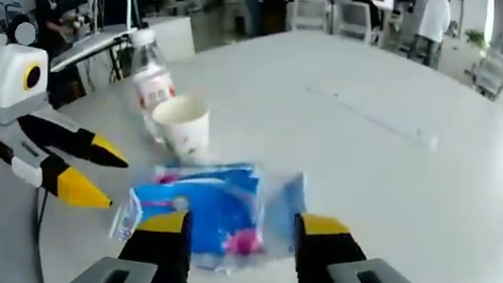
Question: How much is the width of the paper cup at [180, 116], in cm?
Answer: 5.9

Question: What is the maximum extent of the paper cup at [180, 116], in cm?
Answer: 8.7

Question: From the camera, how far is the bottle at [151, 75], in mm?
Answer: 270

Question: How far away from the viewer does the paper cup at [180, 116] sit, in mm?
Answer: 289

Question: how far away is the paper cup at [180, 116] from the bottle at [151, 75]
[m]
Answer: 0.071

